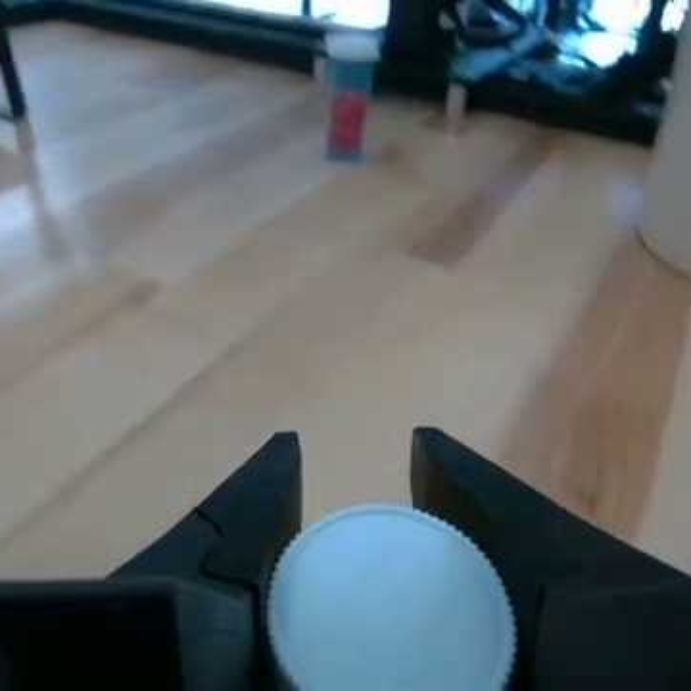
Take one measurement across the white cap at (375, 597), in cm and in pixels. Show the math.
Real size ≈ 2.4 cm
Opposite edges: (269, 597), (505, 597)
Apparent size = 505 - 269 = 236 px
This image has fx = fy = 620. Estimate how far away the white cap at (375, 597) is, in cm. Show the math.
Depth = focal length × real size / apparent size = 620 × 2.4 / 236 = 6.3 cm
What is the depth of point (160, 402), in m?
0.19
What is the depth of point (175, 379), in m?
0.20
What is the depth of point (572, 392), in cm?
20.4
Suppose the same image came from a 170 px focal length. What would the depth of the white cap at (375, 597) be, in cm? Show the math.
Depth = focal length × real size / apparent size = 170 × 2.4 / 236 = 1.7 cm
